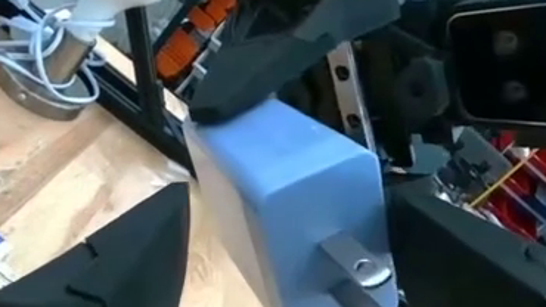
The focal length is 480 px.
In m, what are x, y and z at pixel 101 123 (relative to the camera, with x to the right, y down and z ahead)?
(-0.190, -0.033, 0.513)

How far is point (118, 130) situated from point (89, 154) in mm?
78

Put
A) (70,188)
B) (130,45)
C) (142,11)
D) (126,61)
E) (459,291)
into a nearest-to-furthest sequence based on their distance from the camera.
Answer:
(459,291) < (70,188) < (142,11) < (130,45) < (126,61)

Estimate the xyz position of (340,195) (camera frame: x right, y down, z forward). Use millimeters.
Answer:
(14, 9, 101)

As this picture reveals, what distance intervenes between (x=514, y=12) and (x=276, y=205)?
0.116 metres

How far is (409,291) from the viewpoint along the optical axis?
0.097 metres

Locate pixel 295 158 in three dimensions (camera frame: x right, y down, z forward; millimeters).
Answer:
(5, 1, 104)

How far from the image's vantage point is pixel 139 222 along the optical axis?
0.271ft

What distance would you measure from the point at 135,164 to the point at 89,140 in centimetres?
5.4

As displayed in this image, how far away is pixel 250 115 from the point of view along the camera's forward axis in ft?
0.420

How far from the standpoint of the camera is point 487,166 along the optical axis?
2805mm

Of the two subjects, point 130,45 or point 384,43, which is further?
point 130,45

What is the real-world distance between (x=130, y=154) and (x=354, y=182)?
1.448 ft

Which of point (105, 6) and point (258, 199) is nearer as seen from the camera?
point (258, 199)

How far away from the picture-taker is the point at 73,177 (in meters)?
0.412

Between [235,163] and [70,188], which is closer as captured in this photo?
[235,163]

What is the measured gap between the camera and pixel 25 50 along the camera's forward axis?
1.536 feet

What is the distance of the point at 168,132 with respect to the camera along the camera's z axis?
0.556 meters

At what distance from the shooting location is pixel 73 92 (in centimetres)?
47.2

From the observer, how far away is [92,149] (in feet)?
1.523

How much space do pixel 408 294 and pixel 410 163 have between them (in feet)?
0.304

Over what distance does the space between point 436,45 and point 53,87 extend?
0.387 metres

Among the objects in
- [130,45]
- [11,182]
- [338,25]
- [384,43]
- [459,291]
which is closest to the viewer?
[459,291]
